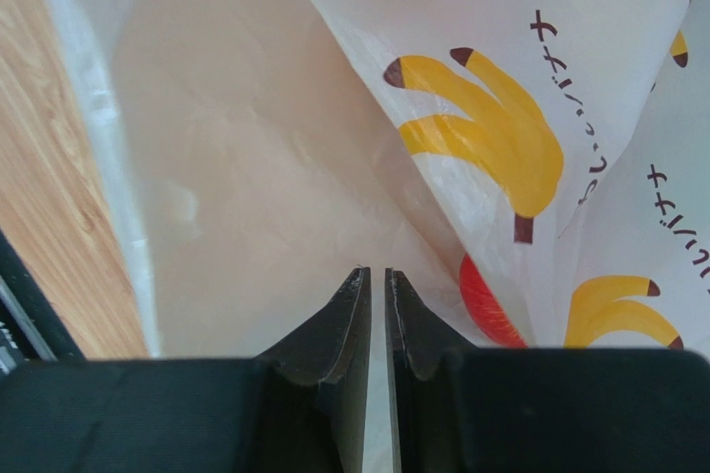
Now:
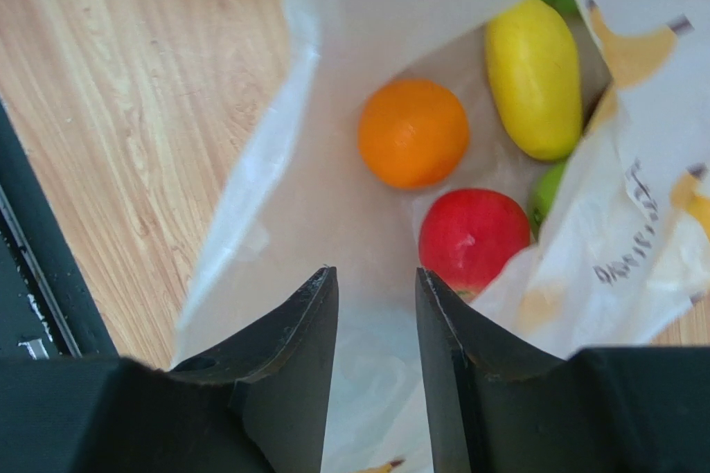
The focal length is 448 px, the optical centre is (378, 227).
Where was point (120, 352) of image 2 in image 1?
[86, 355]
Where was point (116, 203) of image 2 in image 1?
[54, 196]
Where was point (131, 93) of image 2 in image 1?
[46, 67]
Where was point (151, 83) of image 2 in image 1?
[65, 52]
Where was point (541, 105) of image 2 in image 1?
hidden
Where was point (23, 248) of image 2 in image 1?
out of view
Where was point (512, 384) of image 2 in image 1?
on the gripper
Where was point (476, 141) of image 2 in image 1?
hidden
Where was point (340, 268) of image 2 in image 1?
[312, 252]
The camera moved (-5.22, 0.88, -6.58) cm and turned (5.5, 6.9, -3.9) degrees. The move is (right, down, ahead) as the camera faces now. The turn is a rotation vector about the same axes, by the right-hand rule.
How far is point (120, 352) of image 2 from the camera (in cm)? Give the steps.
Match in image 1: (86, 355)
Lens distortion: small
With the camera's turn undone = (86, 355) rotated by (-5.5, -6.9, 3.9) degrees = (-21, 393)
Parallax in x = -21 - 120 = -141 px
Pixels from centre = -21 - 378 = -399 px
Depth = (focal length * move right - pixels from centre * move ahead) / parallax = (448 * (-5.22) - (-399) * (-6.58)) / (-141) = (-2338.56 - 2625.42) / (-141) = -4963.98 / (-141) = 35.2 cm
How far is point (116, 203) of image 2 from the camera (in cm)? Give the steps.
Match in image 1: (54, 196)
Lens distortion: small
With the camera's turn undone = (54, 196) rotated by (-5.5, -6.9, 3.9) degrees = (-33, 212)
Parallax in x = -33 - 116 = -149 px
Pixels from centre = -33 - 378 = -411 px
Depth = (focal length * move right - pixels from centre * move ahead) / parallax = (448 * (-5.22) - (-411) * (-6.58)) / (-149) = (-2338.56 - 2704.38) / (-149) = -5042.94 / (-149) = 33.8 cm
